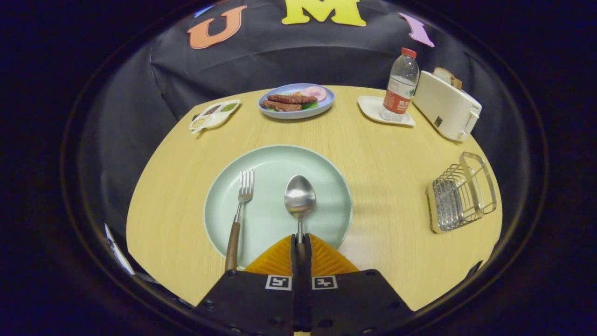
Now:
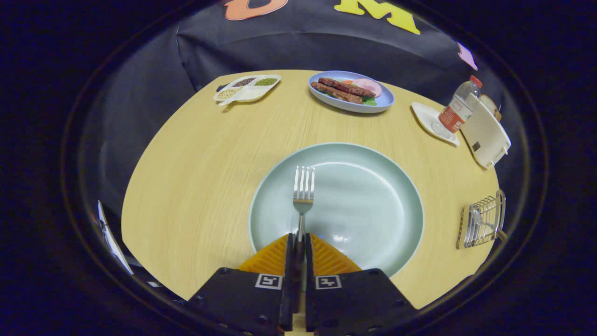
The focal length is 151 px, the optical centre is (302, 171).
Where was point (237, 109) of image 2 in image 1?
[206, 134]
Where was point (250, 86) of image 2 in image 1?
[216, 113]
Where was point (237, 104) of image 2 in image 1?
[206, 130]
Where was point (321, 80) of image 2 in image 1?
[269, 97]
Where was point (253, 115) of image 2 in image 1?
[218, 137]
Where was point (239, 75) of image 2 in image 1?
[209, 104]
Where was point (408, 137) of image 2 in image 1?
[350, 129]
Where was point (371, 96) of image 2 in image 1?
[312, 101]
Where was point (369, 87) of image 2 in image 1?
[314, 94]
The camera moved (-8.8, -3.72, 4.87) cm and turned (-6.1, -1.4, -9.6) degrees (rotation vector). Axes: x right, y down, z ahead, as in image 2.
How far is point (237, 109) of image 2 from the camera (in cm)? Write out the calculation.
Match in image 1: (206, 134)
Lens distortion: too large to triangulate
Estimated depth ~ 29.4 cm
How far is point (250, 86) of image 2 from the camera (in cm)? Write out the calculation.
Match in image 1: (216, 113)
Lens distortion: too large to triangulate
Estimated depth ~ 32.2 cm
